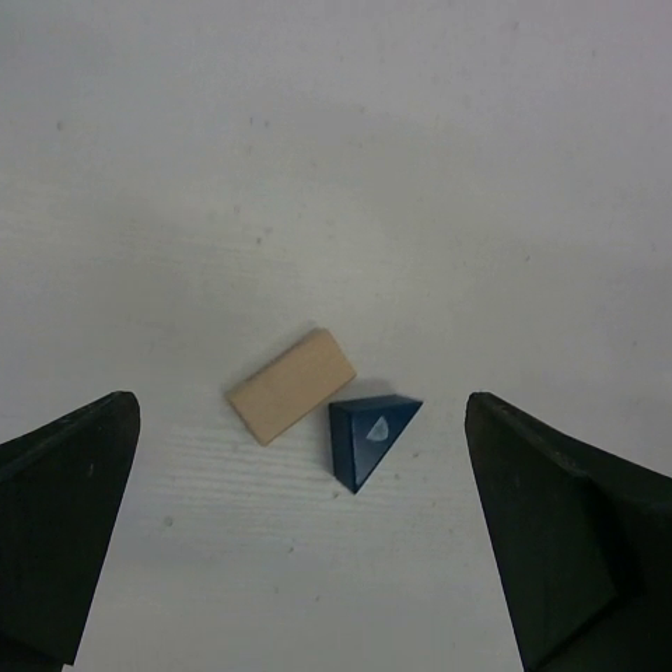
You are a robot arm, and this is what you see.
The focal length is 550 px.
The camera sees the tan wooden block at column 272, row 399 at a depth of 10 inches.
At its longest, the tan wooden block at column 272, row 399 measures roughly 2 inches.
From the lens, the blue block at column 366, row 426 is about 10 inches away.
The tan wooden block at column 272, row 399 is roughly 1 inch across.
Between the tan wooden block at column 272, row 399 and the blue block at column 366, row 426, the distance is 2 inches.
